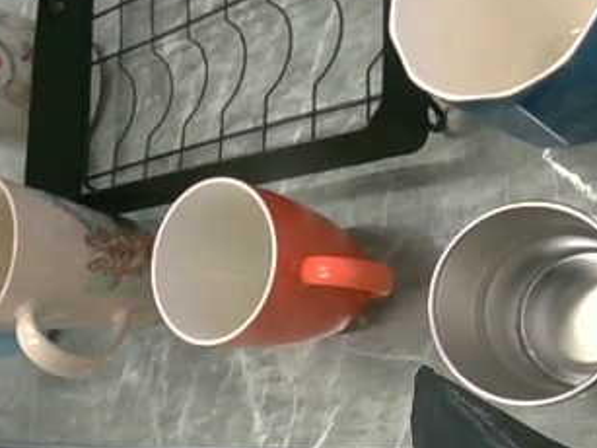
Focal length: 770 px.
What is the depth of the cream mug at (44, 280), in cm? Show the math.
True size ≈ 9.5 cm
Edge pixels: (22, 349), (70, 203)
Size in pixels = sqrt((70 - 22)^2 + (349 - 203)^2) = 154 px
Distance = focal length * true size / size in pixels = 770 * 9.5 / 154 = 47.5 cm
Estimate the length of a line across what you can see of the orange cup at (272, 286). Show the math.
True size ≈ 7.5 cm
Edge pixels: (272, 193), (272, 345)
Size in pixels = 345 - 193 = 152 px
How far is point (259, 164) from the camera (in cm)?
41.7
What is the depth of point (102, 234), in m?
0.478
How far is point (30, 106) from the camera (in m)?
0.543
